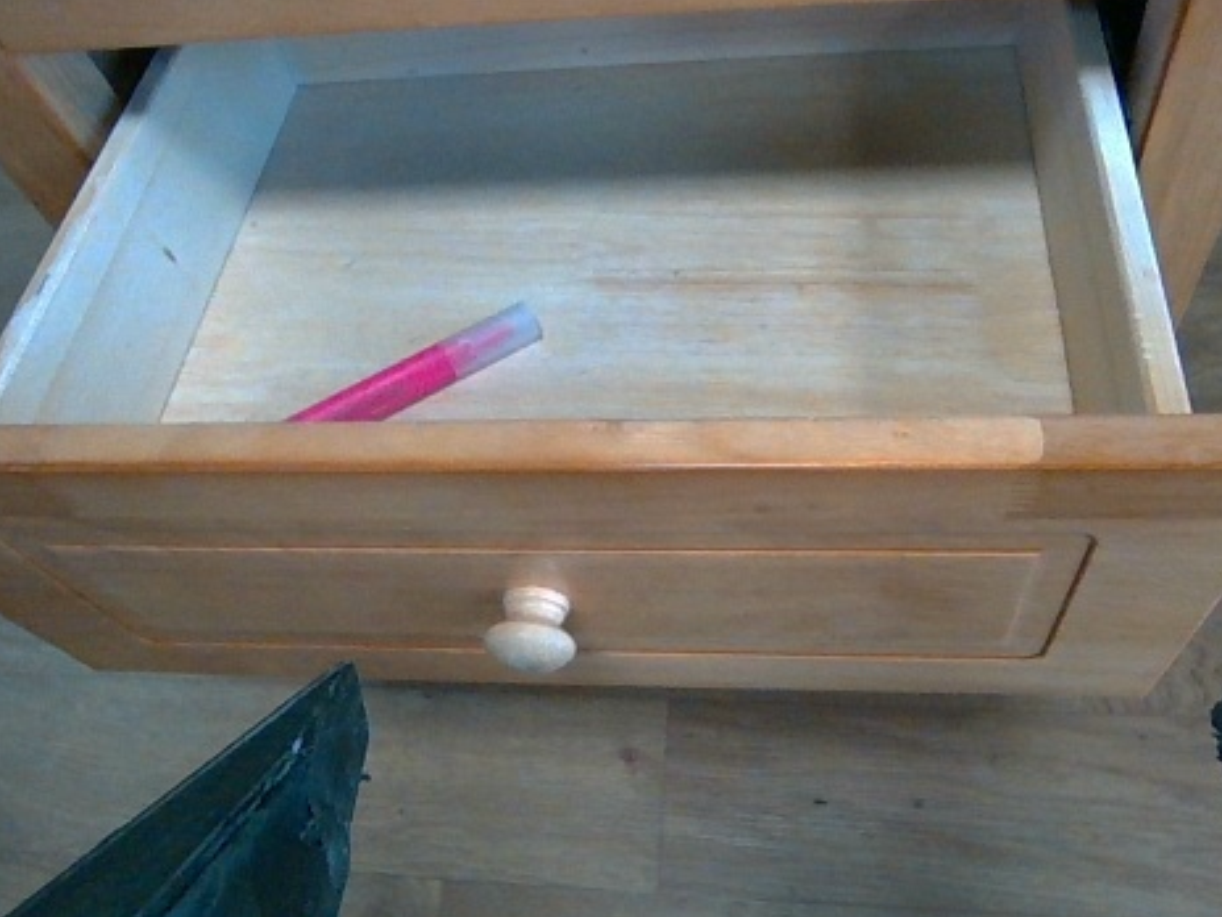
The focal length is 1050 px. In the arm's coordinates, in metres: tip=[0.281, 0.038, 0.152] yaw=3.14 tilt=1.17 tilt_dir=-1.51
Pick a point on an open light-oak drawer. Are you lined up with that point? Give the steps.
Open light-oak drawer: at (638, 446)
Spot straight below the gripper: below the image
Error right in the image ≈ -0.031 m
Error up in the image ≈ 0.100 m
Image right, in the arm's axes = (cos(yaw), sin(yaw)) = (cos(3.14), sin(3.14)) = (-1.000, 0.002)
Image up, in the arm's axes = (-sin(yaw), cos(yaw)) = (-0.002, -1.000)
Move = error right × image right + error up × image up = -0.031 × (-1.000, 0.002) + 0.100 × (-0.002, -1.000) = (0.031, -0.100) m
Goal = tip + move = (0.281, 0.038) + (0.031, -0.100) = (0.312, -0.062) m
Length of the move = √(0.031² + (-0.100)²) = 0.105 m
Lined up (within 0.02 m)? 0.105 ≥ 0.02, so no
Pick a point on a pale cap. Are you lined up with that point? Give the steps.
Pale cap: at (499, 338)
Spot straight below the gripper: below the image
Error right in the image ≈ -0.106 m
Error up in the image ≈ 0.231 m
Image right, in the arm's axes = (cos(yaw), sin(yaw)) = (cos(3.14), sin(3.14)) = (-1.000, 0.002)
Image up, in the arm's axes = (-sin(yaw), cos(yaw)) = (-0.002, -1.000)
Move = error right × image right + error up × image up = -0.106 × (-1.000, 0.002) + 0.231 × (-0.002, -1.000) = (0.106, -0.231) m
Goal = tip + move = (0.281, 0.038) + (0.106, -0.231) = (0.387, -0.193) m
Length of the move = √(0.106² + (-0.231)²) = 0.254 m
Lined up (within 0.02 m)? 0.254 ≥ 0.02, so no
